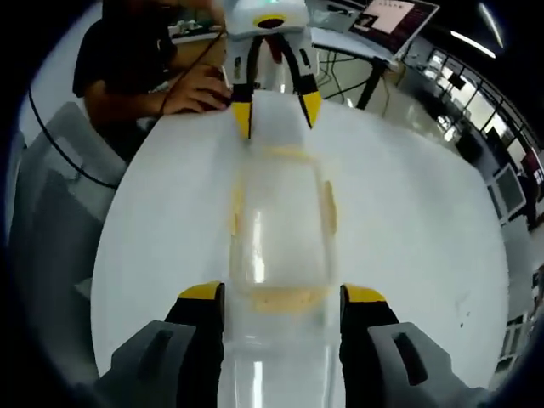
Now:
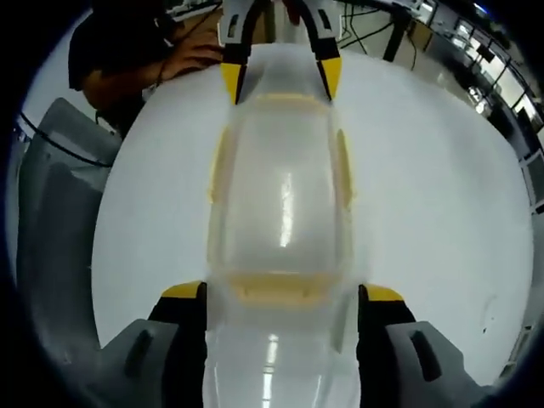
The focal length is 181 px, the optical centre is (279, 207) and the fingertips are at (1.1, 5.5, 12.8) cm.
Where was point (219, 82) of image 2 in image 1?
[220, 127]
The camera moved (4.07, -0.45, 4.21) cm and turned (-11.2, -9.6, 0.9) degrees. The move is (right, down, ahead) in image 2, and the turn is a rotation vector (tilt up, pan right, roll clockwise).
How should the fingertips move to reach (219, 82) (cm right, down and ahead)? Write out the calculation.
Same point in image 1: (220, 127)
Lens distortion: too large to triangulate
Depth by eye ~ 20.0 cm
Right of the camera ~ -8.4 cm
Down from the camera ~ -17.5 cm
From the fingertips = (right, down, depth) - fingertips = (-8.4, -17.5, 20.0) - (1.1, 5.5, 12.8) = (-9.5, -23.0, 7.2) cm
Would closing now pinch that exact spot? no
